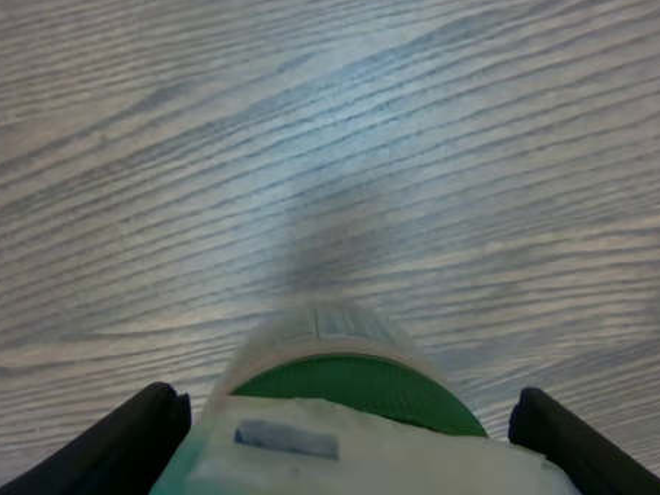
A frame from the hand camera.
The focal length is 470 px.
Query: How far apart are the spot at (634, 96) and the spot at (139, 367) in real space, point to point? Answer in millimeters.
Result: 307
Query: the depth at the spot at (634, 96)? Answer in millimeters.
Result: 244
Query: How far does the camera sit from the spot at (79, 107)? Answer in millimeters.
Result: 254
